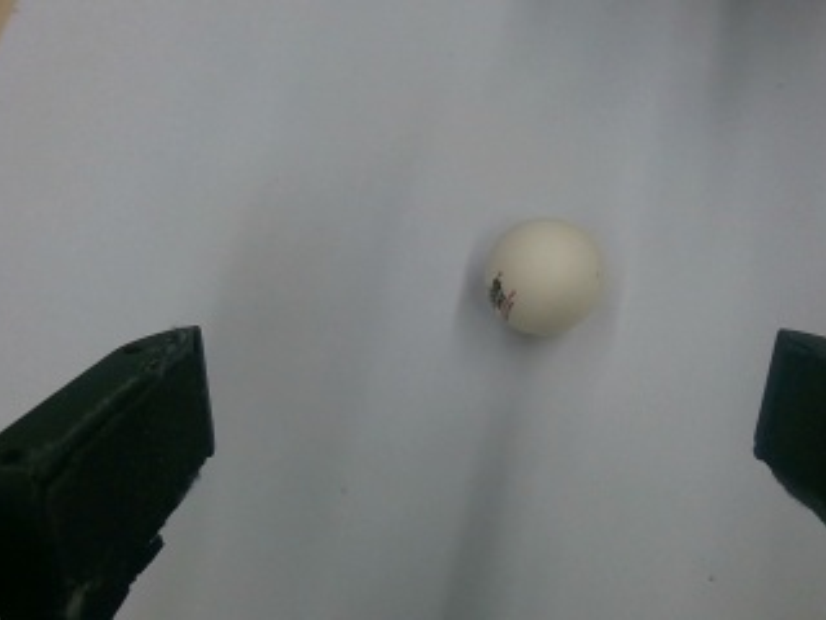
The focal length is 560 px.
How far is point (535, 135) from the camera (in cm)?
24.1
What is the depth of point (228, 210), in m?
0.26
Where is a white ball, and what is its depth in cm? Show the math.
Position in the image: (540, 277)
Endpoints: (486, 277), (600, 277)
Size in pixels = 600 - 486 = 114 px
True size: about 3.8 cm
Distance = focal length * true size / size in pixels = 560 * 3.8 / 114 = 18.7 cm
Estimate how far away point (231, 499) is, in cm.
21.8
